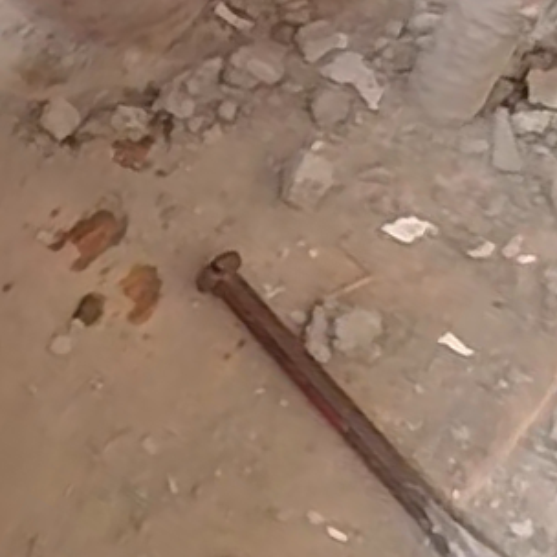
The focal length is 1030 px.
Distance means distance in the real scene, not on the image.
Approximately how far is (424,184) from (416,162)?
14 millimetres

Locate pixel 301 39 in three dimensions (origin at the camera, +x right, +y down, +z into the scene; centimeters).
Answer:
(1.4, -14.1, 60.1)

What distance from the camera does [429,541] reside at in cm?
51.6

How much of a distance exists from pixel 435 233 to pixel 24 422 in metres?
0.240

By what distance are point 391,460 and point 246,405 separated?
7.4 cm

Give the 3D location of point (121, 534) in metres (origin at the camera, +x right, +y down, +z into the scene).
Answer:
(-0.076, 0.121, 0.503)

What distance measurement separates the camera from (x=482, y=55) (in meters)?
0.516

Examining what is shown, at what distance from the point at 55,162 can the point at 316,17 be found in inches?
7.20

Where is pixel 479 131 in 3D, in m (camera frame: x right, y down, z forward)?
(0.112, -0.084, 0.594)

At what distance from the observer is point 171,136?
57.8 cm

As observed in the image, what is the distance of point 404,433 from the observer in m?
0.537

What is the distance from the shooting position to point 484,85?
548mm

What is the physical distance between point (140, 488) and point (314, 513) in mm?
84

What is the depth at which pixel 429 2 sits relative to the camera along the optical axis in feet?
2.034

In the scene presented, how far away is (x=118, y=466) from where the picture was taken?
0.514 m

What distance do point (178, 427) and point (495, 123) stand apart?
0.807ft

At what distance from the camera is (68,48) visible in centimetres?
59.7

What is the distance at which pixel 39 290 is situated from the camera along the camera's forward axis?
53.9cm
